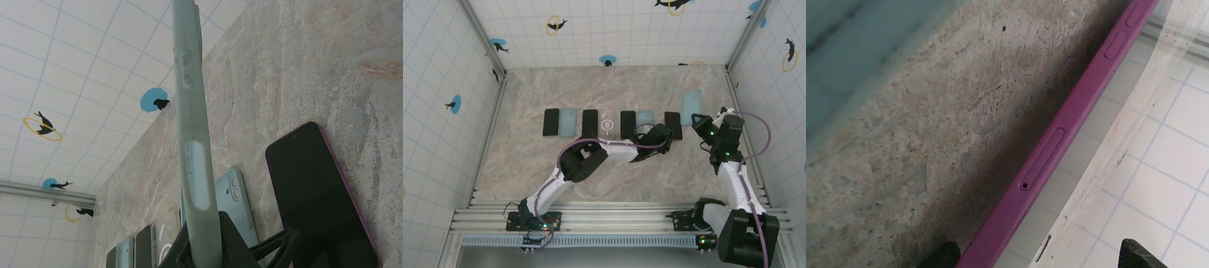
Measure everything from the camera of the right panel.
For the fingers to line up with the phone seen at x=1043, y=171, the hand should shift 0.1 cm to the right.
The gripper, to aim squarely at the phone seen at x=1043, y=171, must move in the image up.
